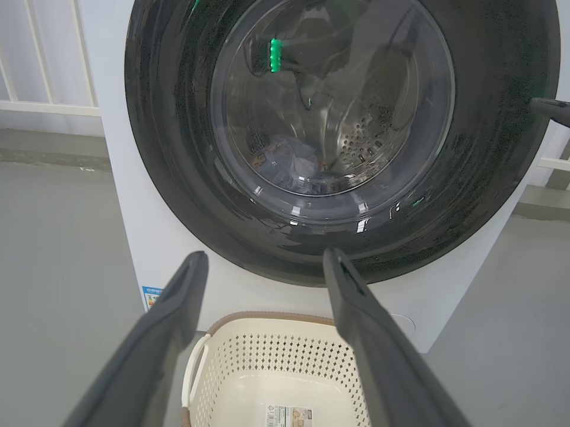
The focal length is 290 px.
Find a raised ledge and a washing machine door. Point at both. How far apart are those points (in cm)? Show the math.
Raised ledge: pixel (8, 146), depth: about 114.5 cm
Washing machine door: pixel (488, 147), depth: about 31.0 cm
Offset across the image: about 131.6 cm
Depth offset = 114.5 - 31.0 = 83.5 cm
Straight-line distance = sqrt(offset across the image^2 + depth offset^2) = sqrt(131.6^2 + 83.5^2) = 155.9 cm
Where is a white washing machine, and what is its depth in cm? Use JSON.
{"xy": [162, 249], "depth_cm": 46.9}
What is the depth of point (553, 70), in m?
0.26
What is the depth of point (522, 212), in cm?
112.9
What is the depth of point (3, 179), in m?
1.10
